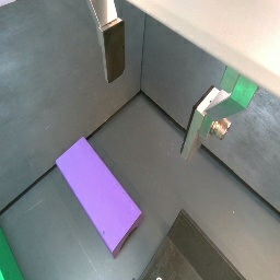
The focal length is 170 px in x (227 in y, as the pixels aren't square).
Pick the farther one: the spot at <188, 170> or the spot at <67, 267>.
It's the spot at <188, 170>.
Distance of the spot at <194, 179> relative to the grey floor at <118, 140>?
Around 15.7 cm, point to point.
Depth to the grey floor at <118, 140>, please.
The depth is 35.2 cm.
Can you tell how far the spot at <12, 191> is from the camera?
28.4 cm.
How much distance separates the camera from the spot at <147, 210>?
Approximately 28.6 cm.
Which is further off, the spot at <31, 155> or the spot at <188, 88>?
Looks like the spot at <188, 88>.
